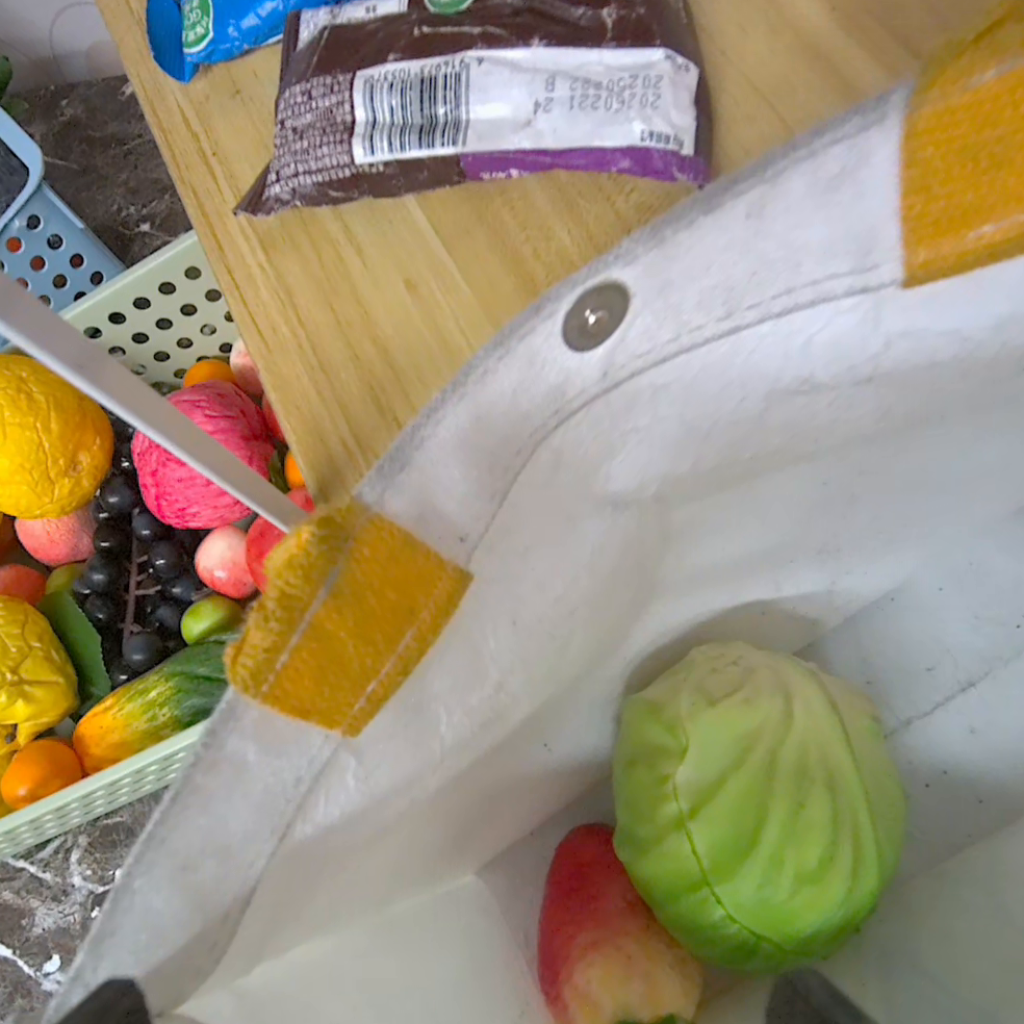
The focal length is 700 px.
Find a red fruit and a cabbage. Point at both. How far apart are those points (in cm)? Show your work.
Red fruit: at (609, 945), depth ≈ 24.2 cm
Cabbage: at (754, 804), depth ≈ 20.2 cm
Difference across the image ≈ 6.5 cm
Depth difference = 24.2 - 20.2 = 4.0 cm
Total distance = sqrt(difference across the image^2 + depth difference^2) = sqrt(6.5^2 + 4.0^2) = 7.6 cm
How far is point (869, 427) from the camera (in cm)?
16.8
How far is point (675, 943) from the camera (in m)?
0.243
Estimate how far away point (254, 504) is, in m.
0.147
